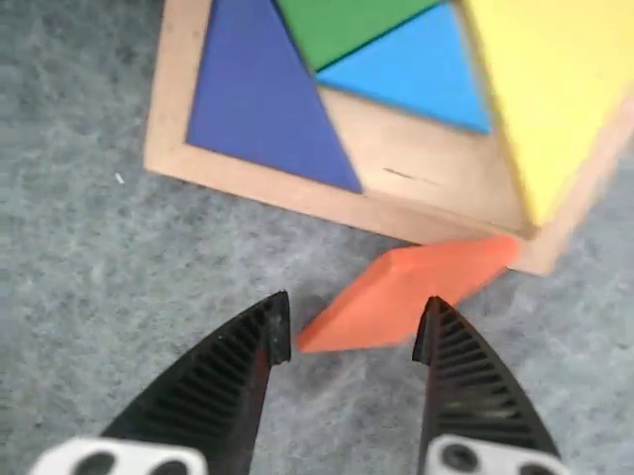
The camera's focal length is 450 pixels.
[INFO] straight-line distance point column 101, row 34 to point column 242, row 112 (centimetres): 3.9
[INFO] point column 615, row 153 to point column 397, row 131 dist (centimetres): 6.1
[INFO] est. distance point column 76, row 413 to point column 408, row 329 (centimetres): 12.3
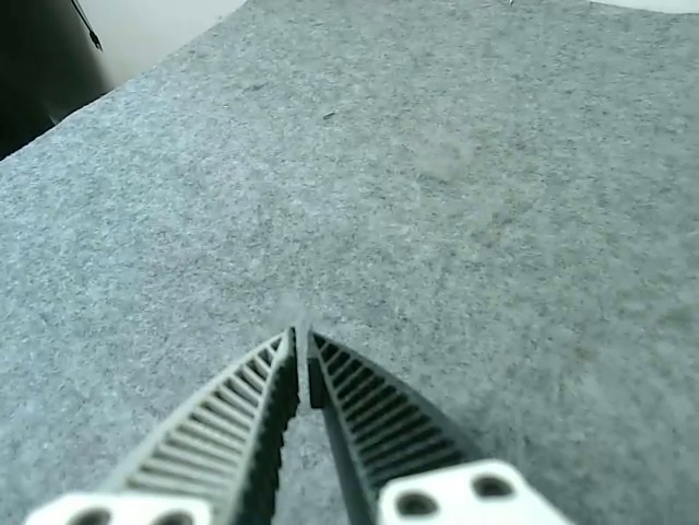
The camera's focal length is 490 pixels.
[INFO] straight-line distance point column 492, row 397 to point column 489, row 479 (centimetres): 10.7
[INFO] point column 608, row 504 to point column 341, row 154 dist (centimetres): 19.2
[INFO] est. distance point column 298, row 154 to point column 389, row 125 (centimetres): 5.3
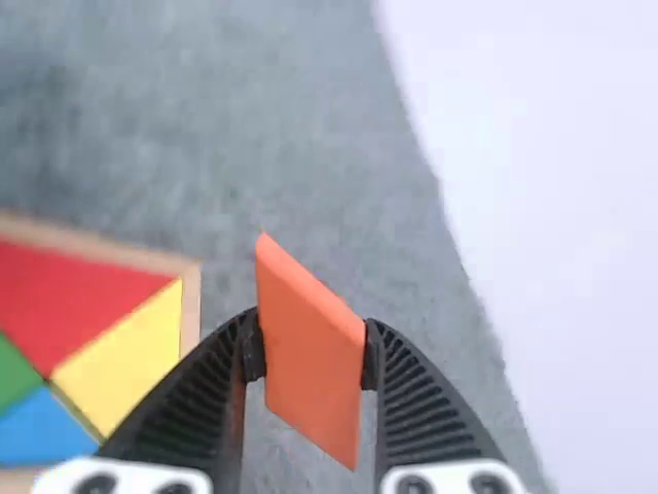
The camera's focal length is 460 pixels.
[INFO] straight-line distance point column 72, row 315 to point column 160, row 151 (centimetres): 9.7
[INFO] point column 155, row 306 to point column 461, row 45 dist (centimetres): 40.4
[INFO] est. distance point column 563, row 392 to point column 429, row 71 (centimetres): 33.8
